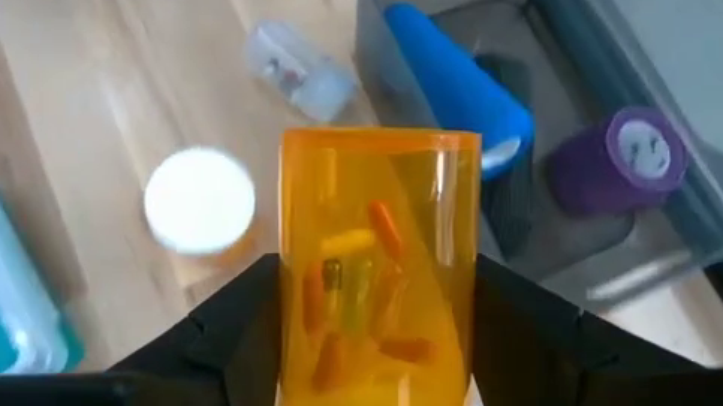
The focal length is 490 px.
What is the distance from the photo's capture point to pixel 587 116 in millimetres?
306

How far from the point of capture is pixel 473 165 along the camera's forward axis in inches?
3.43

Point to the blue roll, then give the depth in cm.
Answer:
[457, 87], 22.7 cm

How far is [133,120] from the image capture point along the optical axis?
269 mm

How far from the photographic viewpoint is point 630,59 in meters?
0.271

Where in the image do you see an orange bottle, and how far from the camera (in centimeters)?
(377,270), 8.3 centimeters

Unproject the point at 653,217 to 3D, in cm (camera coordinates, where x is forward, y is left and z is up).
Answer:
(29.8, -17.2, -0.9)

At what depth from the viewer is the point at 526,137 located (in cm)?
22.2

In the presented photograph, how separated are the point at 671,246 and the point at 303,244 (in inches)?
11.29

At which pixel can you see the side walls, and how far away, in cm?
(291, 310), 8.8 cm

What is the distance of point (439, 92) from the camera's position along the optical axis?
22.9 centimetres

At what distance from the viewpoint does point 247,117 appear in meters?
0.279

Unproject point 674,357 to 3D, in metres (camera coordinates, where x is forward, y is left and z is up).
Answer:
(0.067, -0.041, -0.020)

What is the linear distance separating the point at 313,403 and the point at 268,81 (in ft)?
0.757

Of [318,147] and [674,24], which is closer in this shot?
[318,147]

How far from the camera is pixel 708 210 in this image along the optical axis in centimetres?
24.7

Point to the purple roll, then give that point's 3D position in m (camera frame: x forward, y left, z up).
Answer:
[620,156], at (0.244, -0.126, 0.023)

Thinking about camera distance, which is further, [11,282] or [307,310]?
[11,282]

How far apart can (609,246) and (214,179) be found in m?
0.228

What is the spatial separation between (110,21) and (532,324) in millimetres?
300

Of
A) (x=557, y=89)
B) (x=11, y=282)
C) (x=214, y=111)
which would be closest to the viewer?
(x=11, y=282)
